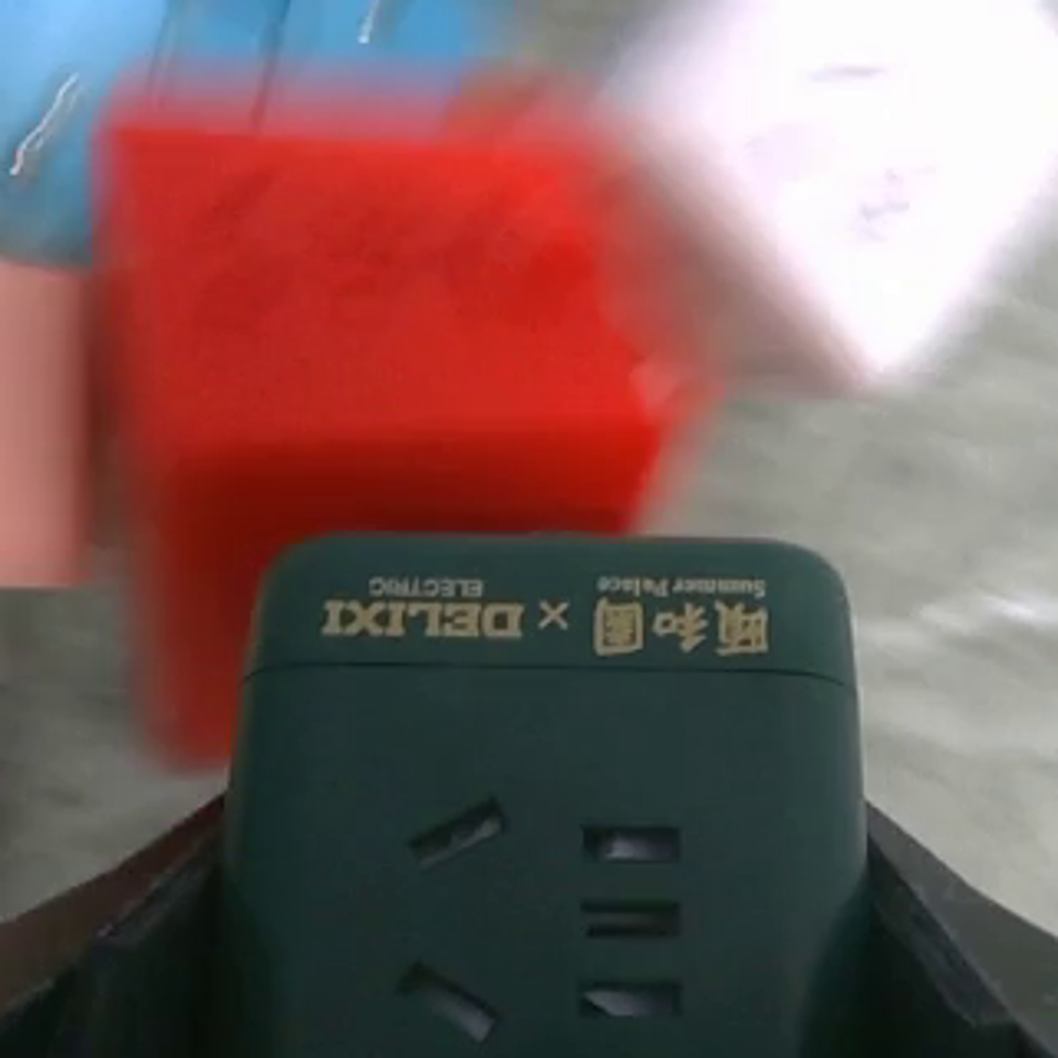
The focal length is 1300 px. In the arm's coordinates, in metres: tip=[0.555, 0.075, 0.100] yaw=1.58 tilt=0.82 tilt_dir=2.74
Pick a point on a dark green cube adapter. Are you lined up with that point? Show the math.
Dark green cube adapter: pixel (542, 848)
Going straight down, the gripper lands at: (563, 810)
Offset right in the image ~ -0.016 m
Offset up in the image ~ 0.008 m, after correcting for the viewing angle (in raw pixels, the point is below the landing spot)
Image right, in the arm's axes = (cos(yaw), sin(yaw)) = (cos(1.58), sin(1.58)) = (-0.009, 1.000)
Image up, in the arm's axes = (-sin(yaw), cos(yaw)) = (-1.000, -0.009)
Move = offset right * image right + offset up * image up = -0.016 * (-0.009, 1.000) + 0.008 * (-1.000, -0.009) = (-0.008, -0.016) m
Goal = tip + move = (0.555, 0.075) + (-0.008, -0.016) = (0.547, 0.059) m
Length of the move = sqrt((-0.008)**2 + (-0.016)**2) = 0.018 m
Lined up (within 0.02 m)? 0.018 < 0.02, so yes
